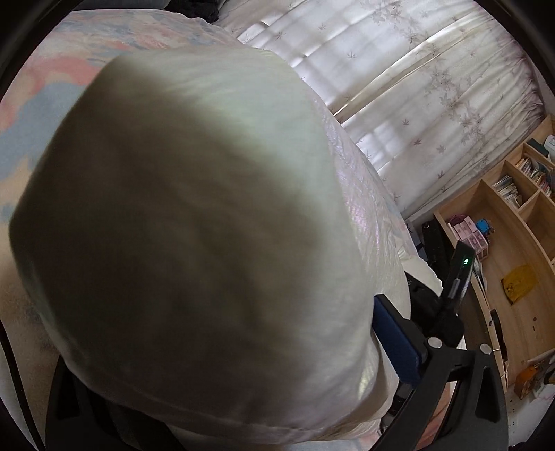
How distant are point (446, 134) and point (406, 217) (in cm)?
65.8

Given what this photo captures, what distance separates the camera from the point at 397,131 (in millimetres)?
1103

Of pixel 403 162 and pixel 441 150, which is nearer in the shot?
pixel 441 150

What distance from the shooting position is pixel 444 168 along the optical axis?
1.000m

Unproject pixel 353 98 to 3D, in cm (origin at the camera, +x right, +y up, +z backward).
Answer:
(46.6, 82.8, -103.6)

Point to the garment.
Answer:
(194, 215)

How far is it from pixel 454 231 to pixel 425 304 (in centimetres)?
134.7

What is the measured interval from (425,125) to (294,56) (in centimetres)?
93.2

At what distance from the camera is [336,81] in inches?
38.82

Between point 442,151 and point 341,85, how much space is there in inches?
29.37

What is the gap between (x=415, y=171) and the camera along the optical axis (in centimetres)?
112.5

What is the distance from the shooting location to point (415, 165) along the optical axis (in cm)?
111.6

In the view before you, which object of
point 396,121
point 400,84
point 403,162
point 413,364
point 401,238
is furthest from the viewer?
point 403,162

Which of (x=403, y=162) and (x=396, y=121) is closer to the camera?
(x=396, y=121)

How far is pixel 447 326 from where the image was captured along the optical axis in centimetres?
14.5

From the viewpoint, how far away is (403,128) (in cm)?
107.5

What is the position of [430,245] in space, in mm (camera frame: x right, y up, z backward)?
(944, -59, -1060)

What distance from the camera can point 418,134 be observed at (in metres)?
1.057
